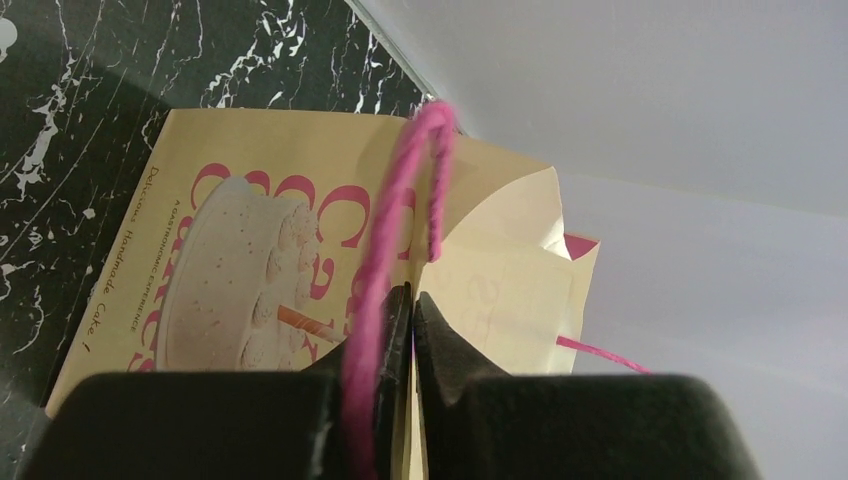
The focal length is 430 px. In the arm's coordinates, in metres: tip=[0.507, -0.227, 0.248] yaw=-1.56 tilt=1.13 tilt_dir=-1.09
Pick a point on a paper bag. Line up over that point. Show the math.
Paper bag: at (228, 287)
Spot straight below the gripper: (324, 273)
Offset right in the image: about -0.008 m
Offset up in the image: about -0.016 m
Image right, in the arm's axes = (cos(yaw), sin(yaw)) = (cos(-1.56), sin(-1.56)) = (0.011, -1.000)
Image up, in the arm's axes = (-sin(yaw), cos(yaw)) = (1.000, 0.011)
Move = offset right * image right + offset up * image up = -0.008 * (0.011, -1.000) + (-0.016) * (1.000, 0.011) = (-0.016, 0.008) m
New position = tip + move = (0.507, -0.227) + (-0.016, 0.008) = (0.491, -0.219) m
Length of the move = sqrt((-0.016)^2 + 0.008^2) = 0.018 m
Lined up before moving (within 0.02 m)? 0.018 < 0.02, so yes
